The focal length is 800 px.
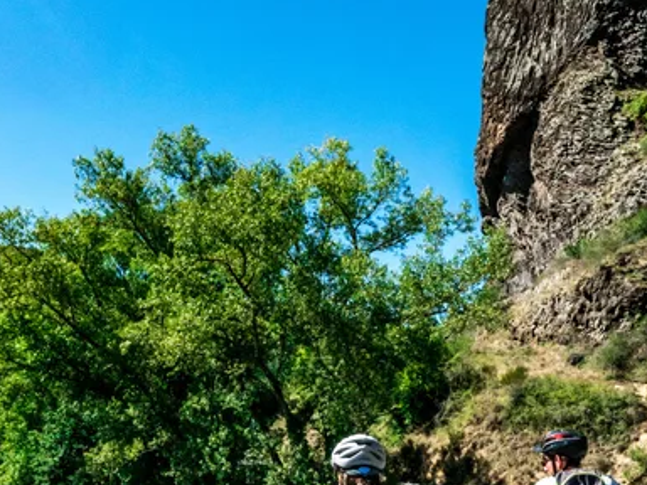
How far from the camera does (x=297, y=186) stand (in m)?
25.7

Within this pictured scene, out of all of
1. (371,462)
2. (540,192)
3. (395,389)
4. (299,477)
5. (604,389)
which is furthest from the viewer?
(540,192)

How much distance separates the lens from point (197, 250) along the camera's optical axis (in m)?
23.0

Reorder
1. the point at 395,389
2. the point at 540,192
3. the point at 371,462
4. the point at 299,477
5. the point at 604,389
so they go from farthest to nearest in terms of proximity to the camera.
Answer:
the point at 540,192, the point at 604,389, the point at 395,389, the point at 299,477, the point at 371,462

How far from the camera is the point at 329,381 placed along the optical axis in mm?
21718

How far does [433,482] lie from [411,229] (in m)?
13.7

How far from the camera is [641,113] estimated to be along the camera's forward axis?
161 ft

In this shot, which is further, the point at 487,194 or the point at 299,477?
the point at 487,194

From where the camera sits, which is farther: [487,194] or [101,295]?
[487,194]

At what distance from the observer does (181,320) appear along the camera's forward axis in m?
21.1

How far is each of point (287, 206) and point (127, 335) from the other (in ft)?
19.3

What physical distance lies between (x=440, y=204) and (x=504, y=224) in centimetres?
3162

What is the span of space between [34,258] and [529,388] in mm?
22103

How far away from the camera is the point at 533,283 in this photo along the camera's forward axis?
174ft

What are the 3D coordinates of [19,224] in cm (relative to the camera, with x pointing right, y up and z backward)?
(-978, 57, -2556)

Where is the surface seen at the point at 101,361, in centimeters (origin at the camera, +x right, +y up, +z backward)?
(-683, -365, -2460)

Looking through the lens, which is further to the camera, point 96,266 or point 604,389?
point 604,389

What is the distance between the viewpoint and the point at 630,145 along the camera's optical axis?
48.7 meters

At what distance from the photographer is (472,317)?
90.2ft

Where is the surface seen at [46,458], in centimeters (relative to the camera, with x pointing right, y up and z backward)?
(-927, -723, -2671)

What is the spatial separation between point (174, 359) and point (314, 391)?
3919 mm

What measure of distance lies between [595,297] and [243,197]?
2411cm

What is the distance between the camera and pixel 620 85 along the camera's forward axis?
50.7m
